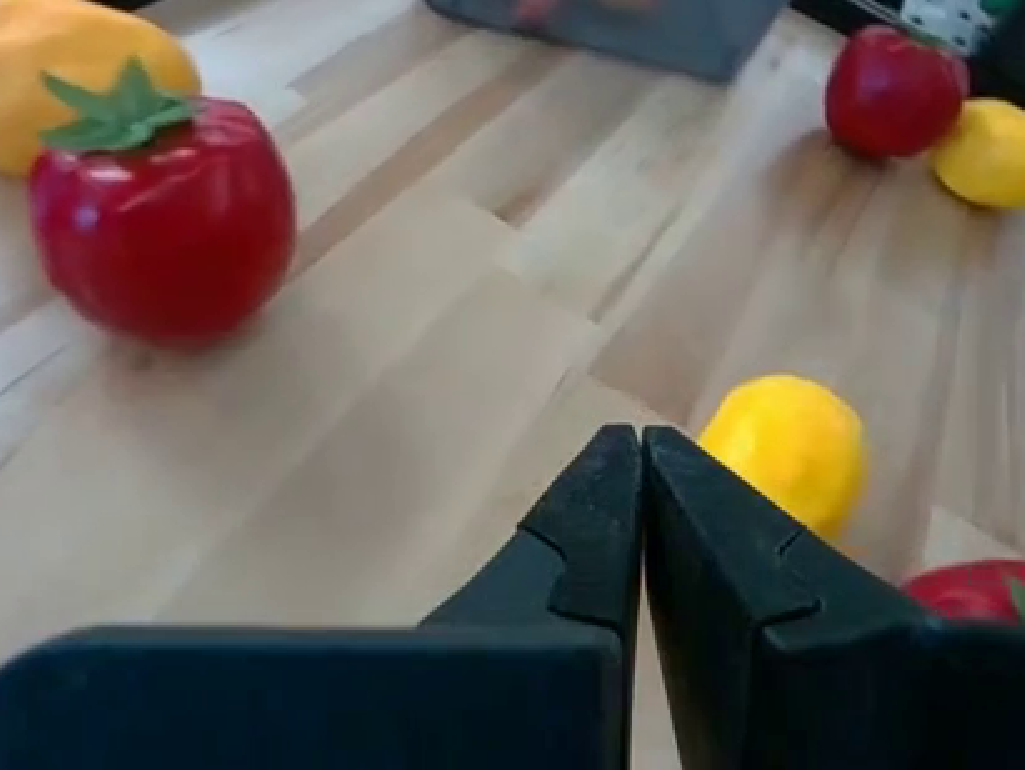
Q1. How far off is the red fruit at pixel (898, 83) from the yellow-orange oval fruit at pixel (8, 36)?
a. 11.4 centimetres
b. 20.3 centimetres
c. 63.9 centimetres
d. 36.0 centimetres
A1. d

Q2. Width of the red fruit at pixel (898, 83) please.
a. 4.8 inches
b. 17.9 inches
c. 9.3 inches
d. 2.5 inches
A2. d

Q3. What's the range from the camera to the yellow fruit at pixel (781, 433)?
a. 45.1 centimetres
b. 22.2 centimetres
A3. b

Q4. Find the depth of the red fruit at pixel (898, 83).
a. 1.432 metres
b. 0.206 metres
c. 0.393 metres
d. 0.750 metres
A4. c

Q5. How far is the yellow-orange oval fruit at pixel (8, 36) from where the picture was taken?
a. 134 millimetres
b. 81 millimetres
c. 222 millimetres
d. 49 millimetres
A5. c

